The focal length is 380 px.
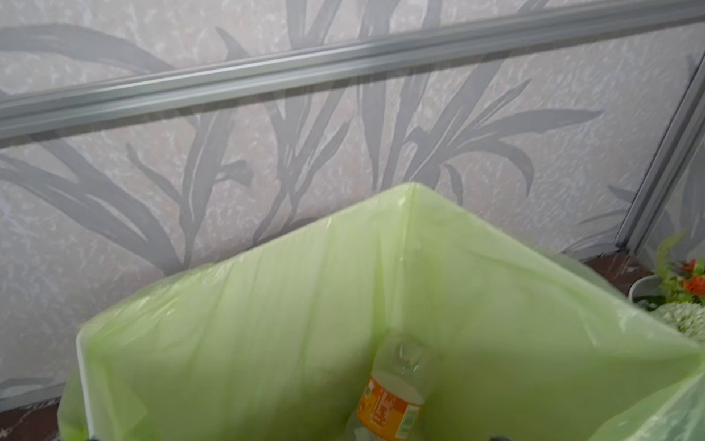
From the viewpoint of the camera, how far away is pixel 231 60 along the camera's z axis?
0.418m

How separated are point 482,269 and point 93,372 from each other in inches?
10.94

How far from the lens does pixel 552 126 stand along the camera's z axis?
24.90 inches

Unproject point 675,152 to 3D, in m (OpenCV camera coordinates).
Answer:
(0.510, -0.098, 0.708)

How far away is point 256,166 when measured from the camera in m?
0.490

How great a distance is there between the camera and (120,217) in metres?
0.452

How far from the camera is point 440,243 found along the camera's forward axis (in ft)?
1.111

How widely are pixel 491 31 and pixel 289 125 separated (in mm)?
250

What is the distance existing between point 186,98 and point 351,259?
0.754 ft

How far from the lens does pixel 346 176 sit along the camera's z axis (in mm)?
548

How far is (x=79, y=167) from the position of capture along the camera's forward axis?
0.408 meters

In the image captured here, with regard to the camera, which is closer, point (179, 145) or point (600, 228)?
point (179, 145)

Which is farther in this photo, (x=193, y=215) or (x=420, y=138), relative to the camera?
(x=420, y=138)

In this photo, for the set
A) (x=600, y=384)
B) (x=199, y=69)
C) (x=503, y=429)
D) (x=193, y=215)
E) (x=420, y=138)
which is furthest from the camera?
(x=420, y=138)

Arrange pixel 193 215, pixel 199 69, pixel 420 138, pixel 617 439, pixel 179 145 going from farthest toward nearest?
1. pixel 420 138
2. pixel 193 215
3. pixel 179 145
4. pixel 199 69
5. pixel 617 439

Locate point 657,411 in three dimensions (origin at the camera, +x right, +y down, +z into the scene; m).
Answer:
(0.139, 0.083, 0.196)

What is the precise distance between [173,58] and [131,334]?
28.8cm

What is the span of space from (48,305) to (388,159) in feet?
1.683

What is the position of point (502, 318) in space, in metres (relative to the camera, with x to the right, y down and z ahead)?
(0.113, 0.072, 0.314)

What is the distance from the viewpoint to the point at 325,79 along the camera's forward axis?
0.426 meters

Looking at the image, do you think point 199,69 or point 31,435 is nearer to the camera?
point 199,69

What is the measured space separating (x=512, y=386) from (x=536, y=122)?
41.5 centimetres

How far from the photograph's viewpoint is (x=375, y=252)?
13.74 inches
